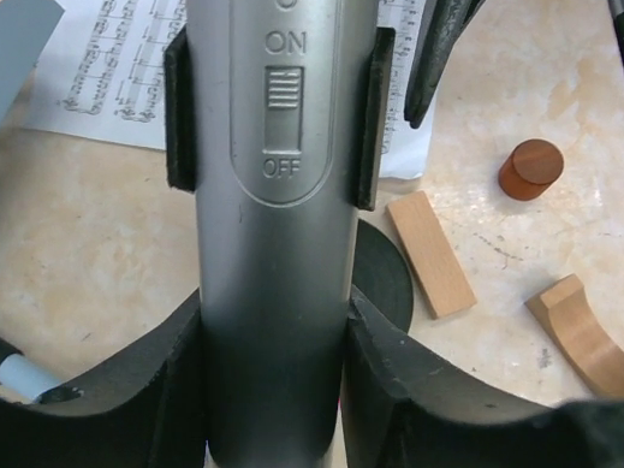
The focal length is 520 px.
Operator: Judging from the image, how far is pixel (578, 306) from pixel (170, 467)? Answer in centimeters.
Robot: 27.5 cm
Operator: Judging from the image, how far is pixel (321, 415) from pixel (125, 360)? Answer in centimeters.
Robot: 4.9 cm
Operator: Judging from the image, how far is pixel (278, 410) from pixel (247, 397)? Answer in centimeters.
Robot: 0.7 cm
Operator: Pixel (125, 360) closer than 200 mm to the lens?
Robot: yes
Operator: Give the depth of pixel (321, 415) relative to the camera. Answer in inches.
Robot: 4.7 in
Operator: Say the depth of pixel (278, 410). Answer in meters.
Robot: 0.112 m
